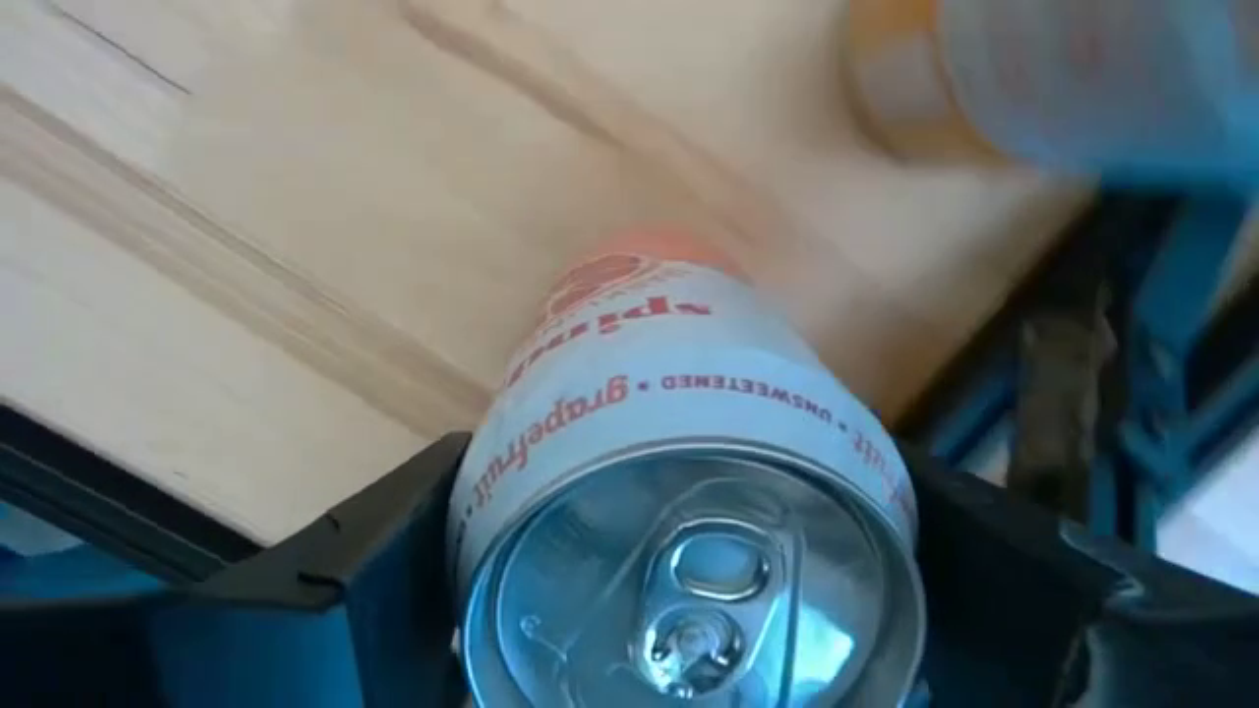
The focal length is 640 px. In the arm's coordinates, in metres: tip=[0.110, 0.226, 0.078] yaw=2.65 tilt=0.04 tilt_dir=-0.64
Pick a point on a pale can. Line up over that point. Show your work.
Pale can: pixel (689, 531)
Where the gripper would land: (690, 463)
Offset right in the image ≈ -0.002 m
Offset up in the image ≈ 0.007 m (as if seen from straight overhead; perspective puts the point's pixel below the landing spot)
Image right, in the arm's axes = (cos(yaw), sin(yaw)) = (cos(2.65), sin(2.65)) = (-0.882, 0.472)
Image up, in the arm's axes = (-sin(yaw), cos(yaw)) = (-0.472, -0.882)
Move = offset right × image right + offset up × image up = -0.002 × (-0.882, 0.472) + 0.007 × (-0.472, -0.882) = (-0.002, -0.007) m
New position = tip + move = (0.110, 0.226) + (-0.002, -0.007) = (0.108, 0.219) m
Length of the move = √((-0.002)² + (-0.007)²) = 0.007 m
Lined up before moving (within 0.02 m)? 0.007 < 0.02, so yes
